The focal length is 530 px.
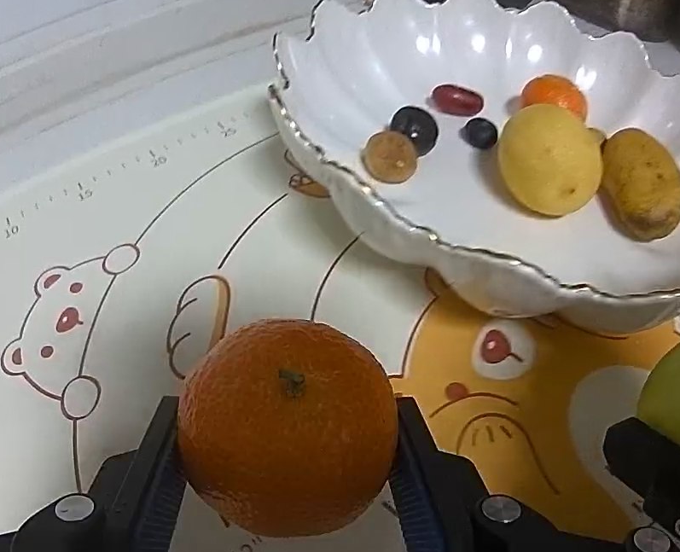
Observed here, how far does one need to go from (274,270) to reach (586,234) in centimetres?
16.6

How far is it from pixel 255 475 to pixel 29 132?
341 millimetres

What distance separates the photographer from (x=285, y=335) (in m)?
0.10

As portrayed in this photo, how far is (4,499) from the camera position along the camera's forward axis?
0.525 ft

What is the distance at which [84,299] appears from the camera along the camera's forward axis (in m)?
0.23

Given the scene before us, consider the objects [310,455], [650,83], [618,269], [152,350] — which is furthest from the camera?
[650,83]

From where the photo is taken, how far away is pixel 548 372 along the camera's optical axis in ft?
0.70

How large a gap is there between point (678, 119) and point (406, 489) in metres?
0.32

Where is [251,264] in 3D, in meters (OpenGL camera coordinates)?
(-0.042, 0.005, -0.246)

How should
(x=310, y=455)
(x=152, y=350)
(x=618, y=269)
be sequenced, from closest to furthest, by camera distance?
(x=310, y=455) < (x=152, y=350) < (x=618, y=269)

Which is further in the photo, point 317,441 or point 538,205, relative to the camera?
point 538,205

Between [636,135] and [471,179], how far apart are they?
107 mm

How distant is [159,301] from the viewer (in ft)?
0.75

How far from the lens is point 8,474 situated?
16.7 centimetres

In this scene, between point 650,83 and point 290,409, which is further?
point 650,83

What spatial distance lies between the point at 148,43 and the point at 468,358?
1.109 ft

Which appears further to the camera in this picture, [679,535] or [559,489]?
[559,489]

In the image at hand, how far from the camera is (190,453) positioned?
9.3cm

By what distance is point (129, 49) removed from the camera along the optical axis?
1.187ft

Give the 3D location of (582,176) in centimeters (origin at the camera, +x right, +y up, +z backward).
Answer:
(11.8, 4.8, -23.1)

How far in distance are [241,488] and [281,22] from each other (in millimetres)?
446

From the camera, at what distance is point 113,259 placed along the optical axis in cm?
24.4

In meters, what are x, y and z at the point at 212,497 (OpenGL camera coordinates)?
(-0.024, -0.043, -0.093)
